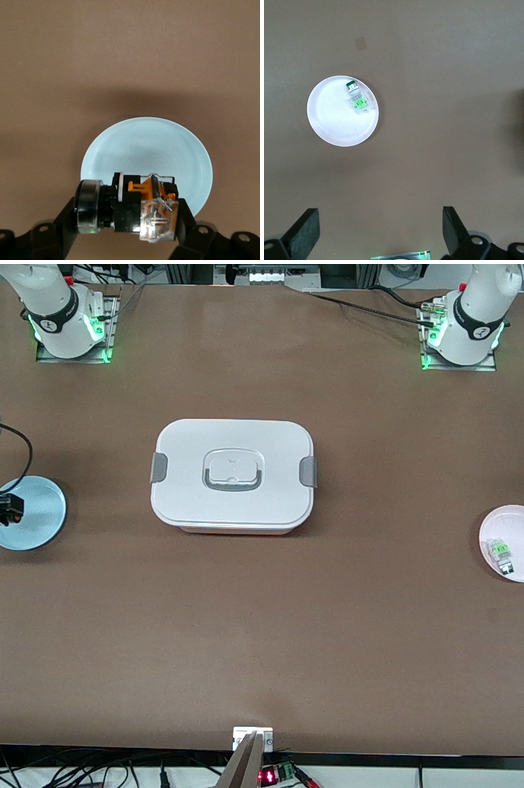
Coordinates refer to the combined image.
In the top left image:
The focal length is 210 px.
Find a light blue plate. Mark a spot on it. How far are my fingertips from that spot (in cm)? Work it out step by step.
Where the fingertips would meet: pixel (129, 207), depth ≈ 16.4 cm
Light blue plate: pixel (148, 156), depth ≈ 29.9 cm
Ahead = object depth - fingertip depth = 29.9 - 16.4 = 13.5 cm
Right of the fingertips ≈ 1.7 cm
Down from the fingertips ≈ -2.3 cm
Distance = sqrt(ahead^2 + right^2 + down^2) = sqrt(13.5^2 + 1.7^2 + (-2.3)^2) = 13.8 cm
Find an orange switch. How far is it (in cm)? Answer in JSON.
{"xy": [134, 207], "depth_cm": 12.9}
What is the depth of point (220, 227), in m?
0.334
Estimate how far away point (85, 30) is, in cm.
25.4
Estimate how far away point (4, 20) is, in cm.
25.1
